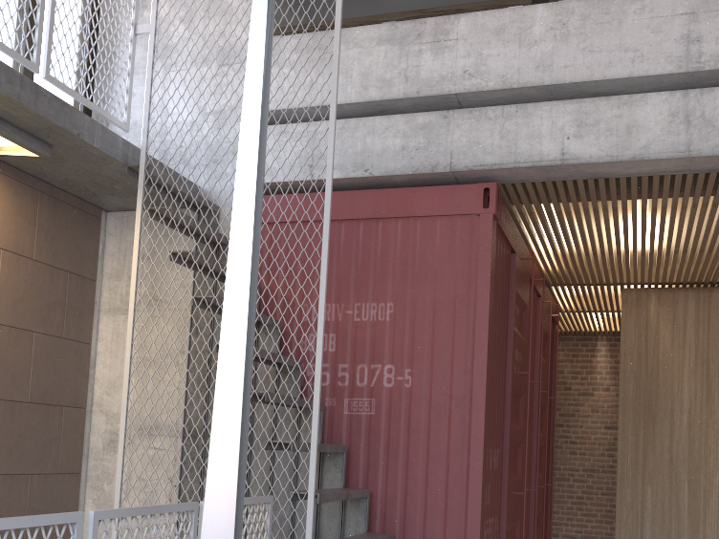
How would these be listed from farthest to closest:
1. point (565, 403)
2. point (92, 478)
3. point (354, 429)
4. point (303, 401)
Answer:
1. point (565, 403)
2. point (92, 478)
3. point (354, 429)
4. point (303, 401)

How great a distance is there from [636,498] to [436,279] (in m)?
4.32

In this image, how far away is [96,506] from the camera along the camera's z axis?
627cm

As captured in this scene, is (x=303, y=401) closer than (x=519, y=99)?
Yes

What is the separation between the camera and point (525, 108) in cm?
588

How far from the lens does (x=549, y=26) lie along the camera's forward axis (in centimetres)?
596

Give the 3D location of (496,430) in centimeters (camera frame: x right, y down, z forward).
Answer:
(103, 121, 621)

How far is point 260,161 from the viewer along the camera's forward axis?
208 centimetres

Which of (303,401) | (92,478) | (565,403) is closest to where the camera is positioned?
(303,401)

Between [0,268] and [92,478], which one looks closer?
[0,268]

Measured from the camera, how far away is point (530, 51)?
5965mm

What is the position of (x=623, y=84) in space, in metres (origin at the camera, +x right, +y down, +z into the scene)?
(1.75, -1.21, 5.82)

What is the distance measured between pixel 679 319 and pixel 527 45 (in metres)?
4.26

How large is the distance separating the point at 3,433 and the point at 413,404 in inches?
110

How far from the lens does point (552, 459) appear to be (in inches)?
393

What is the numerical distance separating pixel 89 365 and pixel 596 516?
8.80 meters

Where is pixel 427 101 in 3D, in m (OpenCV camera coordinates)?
(0.49, -1.19, 6.23)

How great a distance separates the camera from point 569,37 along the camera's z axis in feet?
19.3

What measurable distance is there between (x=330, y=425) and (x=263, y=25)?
13.8 feet

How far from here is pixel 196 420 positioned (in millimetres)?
6164

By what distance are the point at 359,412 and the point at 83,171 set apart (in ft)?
8.27

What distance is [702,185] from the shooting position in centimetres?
600
